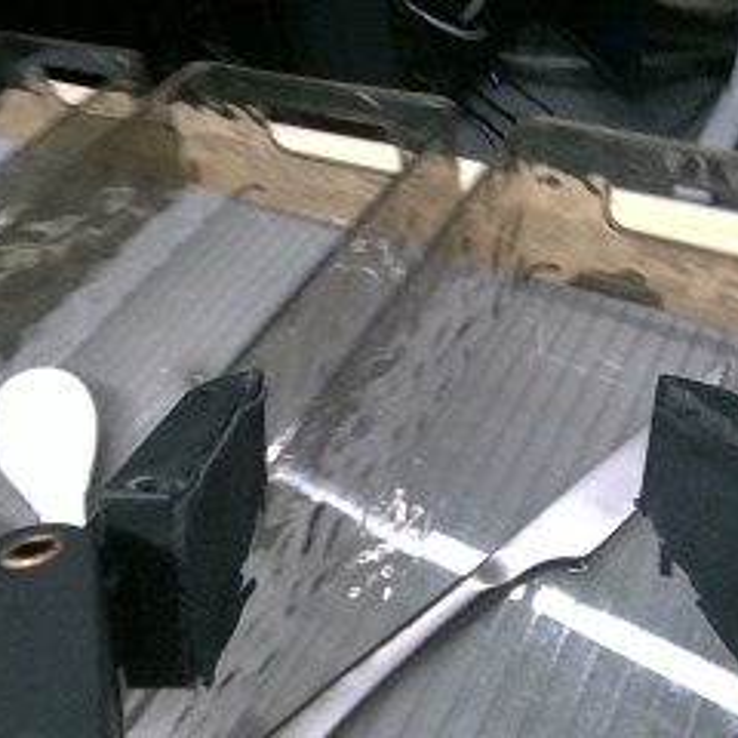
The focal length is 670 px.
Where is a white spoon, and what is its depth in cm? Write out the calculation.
Position in the image: (38, 425)
Edge pixels: (30, 503), (51, 370)
Size in pixels = sqrt((51 - 30)^2 + (503 - 370)^2) = 135 px
True size: about 5.9 cm
Distance = focal length * true size / size in pixels = 670 * 5.9 / 135 = 29.3 cm
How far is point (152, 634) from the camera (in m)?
0.069
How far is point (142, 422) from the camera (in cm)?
29.5
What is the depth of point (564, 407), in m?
0.264
